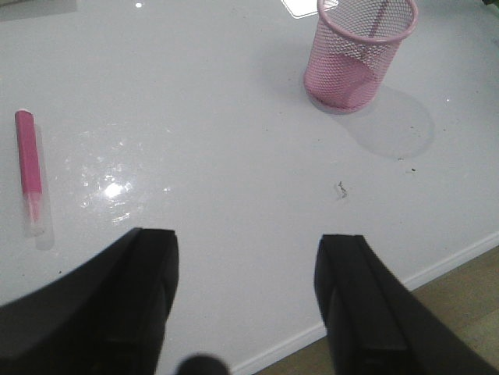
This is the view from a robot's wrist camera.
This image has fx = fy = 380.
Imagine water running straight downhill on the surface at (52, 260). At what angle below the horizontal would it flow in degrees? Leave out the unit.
0
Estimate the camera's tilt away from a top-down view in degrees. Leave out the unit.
27
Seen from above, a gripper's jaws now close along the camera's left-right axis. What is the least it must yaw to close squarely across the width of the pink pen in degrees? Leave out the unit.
24
